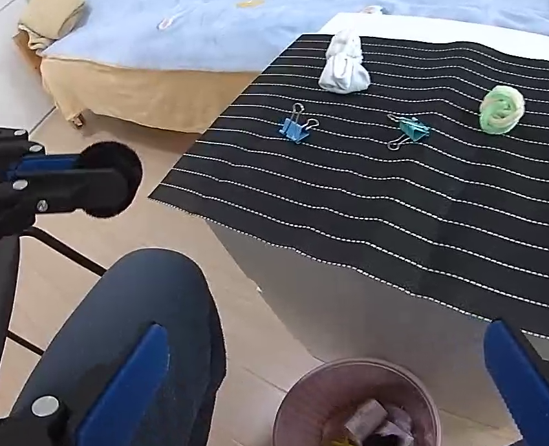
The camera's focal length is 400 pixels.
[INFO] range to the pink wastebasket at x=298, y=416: 52.0cm.
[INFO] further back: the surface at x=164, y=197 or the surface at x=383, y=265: The surface at x=164, y=197.
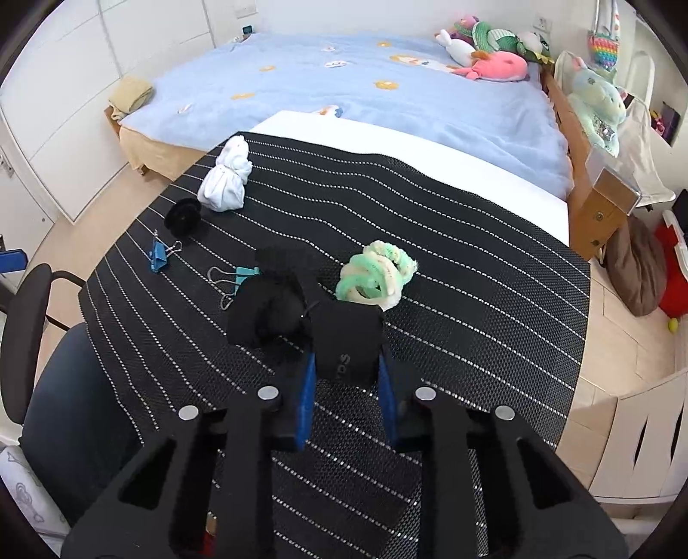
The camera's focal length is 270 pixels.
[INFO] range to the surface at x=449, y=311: 14.9cm.
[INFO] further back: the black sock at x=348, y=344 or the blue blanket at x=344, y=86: The blue blanket.
